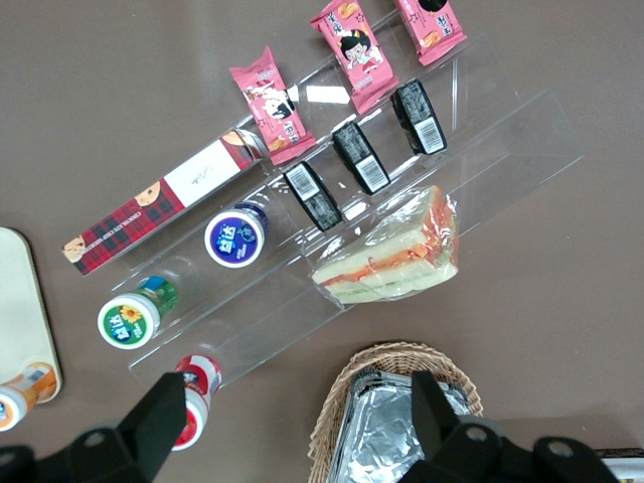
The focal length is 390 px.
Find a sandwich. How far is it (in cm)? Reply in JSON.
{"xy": [391, 255], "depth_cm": 31.0}
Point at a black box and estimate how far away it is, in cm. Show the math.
Position in the image: (362, 158)
Opposite edges: (340, 127), (380, 189)
Apparent size = √((380 - 340)² + (189 - 127)²) = 74 px
True size ≈ 7.2 cm
Depth = focal length · true size / apparent size = 390 · 7.2 / 74 = 37.9 cm
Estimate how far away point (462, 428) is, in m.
0.10
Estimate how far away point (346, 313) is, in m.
0.57
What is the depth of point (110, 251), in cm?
42.8
